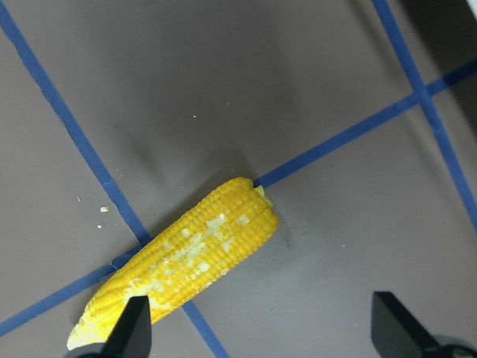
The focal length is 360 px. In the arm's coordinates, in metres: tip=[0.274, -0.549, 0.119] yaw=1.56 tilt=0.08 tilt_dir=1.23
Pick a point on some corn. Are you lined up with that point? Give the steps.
Corn: at (232, 222)
Going straight down, the gripper lands at: (240, 242)
Gap right in the image ~ -0.005 m
Gap up in the image ~ 0.014 m
Image right, in the arm's axes = (cos(yaw), sin(yaw)) = (cos(1.56), sin(1.56)) = (0.011, 1.000)
Image up, in the arm's axes = (-sin(yaw), cos(yaw)) = (-1.000, 0.011)
Move = gap right * image right + gap up * image up = -0.005 * (0.011, 1.000) + 0.014 * (-1.000, 0.011) = (-0.014, -0.005) m
New position = tip + move = (0.274, -0.549) + (-0.014, -0.005) = (0.260, -0.554) m
Distance to move = sqrt((-0.014)**2 + (-0.005)**2) = 0.015 m
Lined up (within 0.02 m)? 0.015 < 0.02, so yes
